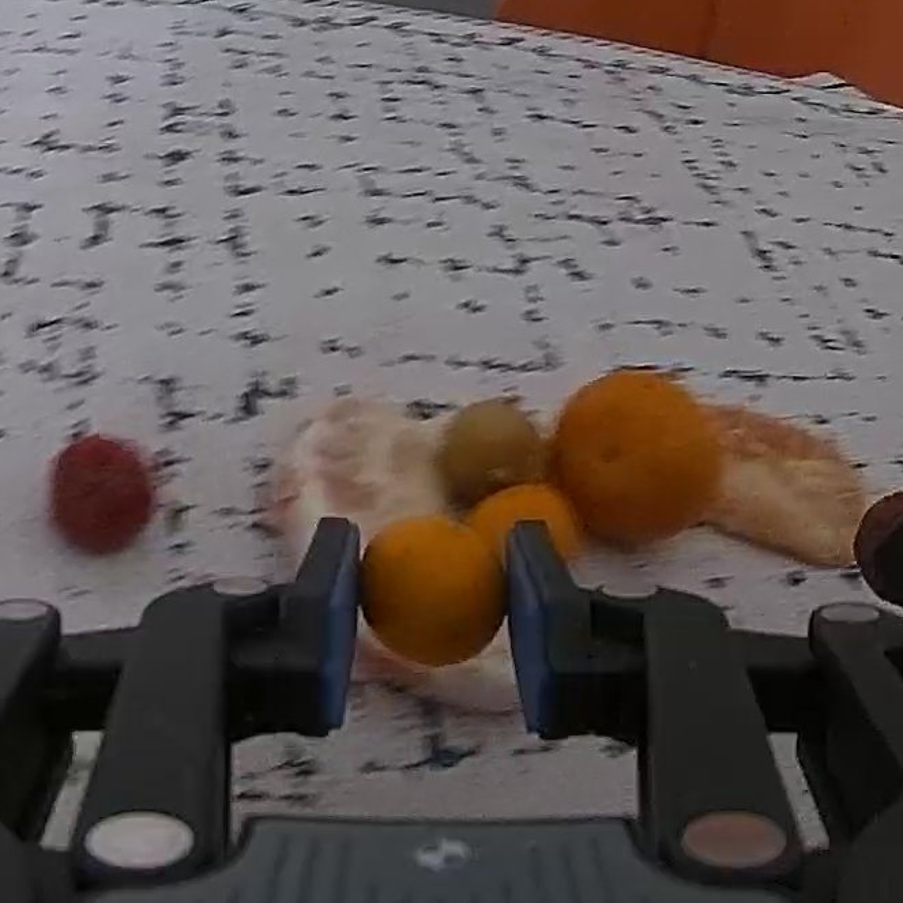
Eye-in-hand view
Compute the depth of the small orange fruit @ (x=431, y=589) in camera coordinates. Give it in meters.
0.128 m, roughly.
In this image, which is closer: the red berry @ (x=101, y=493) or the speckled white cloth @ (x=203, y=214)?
The closer one is the red berry.
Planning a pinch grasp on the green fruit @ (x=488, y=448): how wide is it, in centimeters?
My estimate is 2.6 cm.
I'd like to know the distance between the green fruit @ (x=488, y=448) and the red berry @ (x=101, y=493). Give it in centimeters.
Just about 8.7 cm.
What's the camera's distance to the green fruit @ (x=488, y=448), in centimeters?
Roughly 23.2 cm from the viewpoint.
